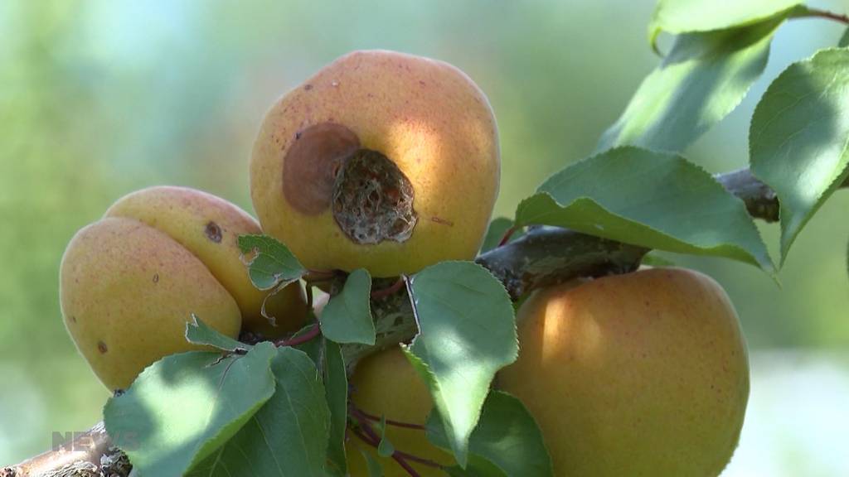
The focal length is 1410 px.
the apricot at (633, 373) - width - 1.8 inches.
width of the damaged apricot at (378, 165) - 1.9 inches.
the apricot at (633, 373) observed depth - 10.6 inches.
